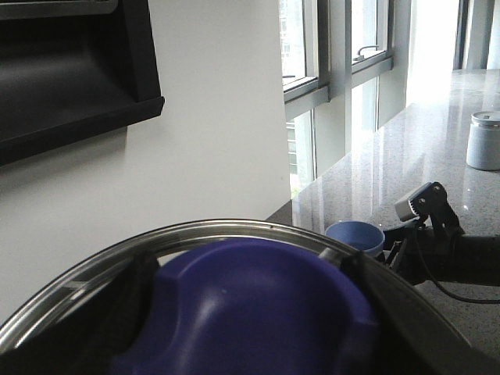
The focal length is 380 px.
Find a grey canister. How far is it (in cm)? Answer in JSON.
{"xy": [483, 148], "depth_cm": 96.1}
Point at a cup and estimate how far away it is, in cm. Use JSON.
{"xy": [363, 236], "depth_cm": 53.3}
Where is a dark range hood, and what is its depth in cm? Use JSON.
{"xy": [79, 73], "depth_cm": 40.9}
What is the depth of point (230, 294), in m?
0.097
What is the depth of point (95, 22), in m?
0.412
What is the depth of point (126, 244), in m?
0.168
